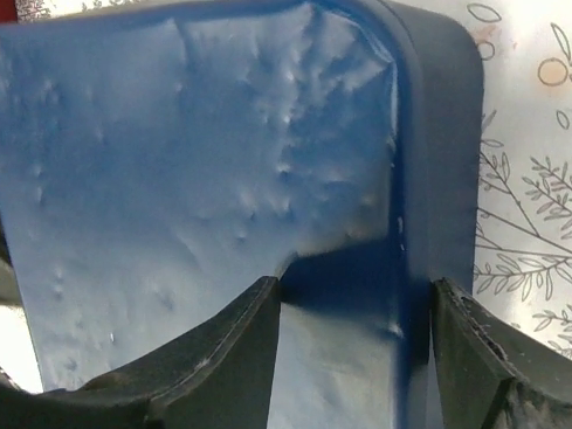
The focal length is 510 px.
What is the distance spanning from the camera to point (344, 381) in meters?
0.14

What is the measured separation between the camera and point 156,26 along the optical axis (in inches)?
6.02

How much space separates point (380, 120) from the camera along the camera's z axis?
118 millimetres

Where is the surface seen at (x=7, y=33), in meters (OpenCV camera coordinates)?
(-0.097, -0.064, 0.194)

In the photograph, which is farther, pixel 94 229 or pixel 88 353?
pixel 88 353

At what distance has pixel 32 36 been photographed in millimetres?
185

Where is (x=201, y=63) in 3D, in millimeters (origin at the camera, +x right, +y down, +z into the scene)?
(-23, -42, 145)

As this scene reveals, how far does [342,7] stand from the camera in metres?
0.12

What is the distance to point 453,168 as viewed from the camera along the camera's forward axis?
0.14 m

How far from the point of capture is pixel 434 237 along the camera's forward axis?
0.453 ft

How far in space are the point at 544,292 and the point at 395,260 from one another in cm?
6.9

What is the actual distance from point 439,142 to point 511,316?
0.248ft

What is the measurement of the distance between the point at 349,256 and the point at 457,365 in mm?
42

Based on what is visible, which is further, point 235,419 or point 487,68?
point 487,68

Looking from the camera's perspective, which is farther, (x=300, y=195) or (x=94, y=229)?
(x=94, y=229)

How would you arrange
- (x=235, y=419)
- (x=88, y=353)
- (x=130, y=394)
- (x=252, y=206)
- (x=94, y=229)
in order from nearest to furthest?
(x=130, y=394) < (x=235, y=419) < (x=252, y=206) < (x=94, y=229) < (x=88, y=353)

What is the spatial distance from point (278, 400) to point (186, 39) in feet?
0.37

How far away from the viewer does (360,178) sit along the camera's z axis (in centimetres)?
12.5

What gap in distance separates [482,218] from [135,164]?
0.12m

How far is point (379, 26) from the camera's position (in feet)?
0.38

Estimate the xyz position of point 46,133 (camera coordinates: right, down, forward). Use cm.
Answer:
(-8.4, -2.9, 19.4)

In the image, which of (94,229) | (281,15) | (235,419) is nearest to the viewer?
(235,419)

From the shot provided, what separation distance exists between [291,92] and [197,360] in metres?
0.07
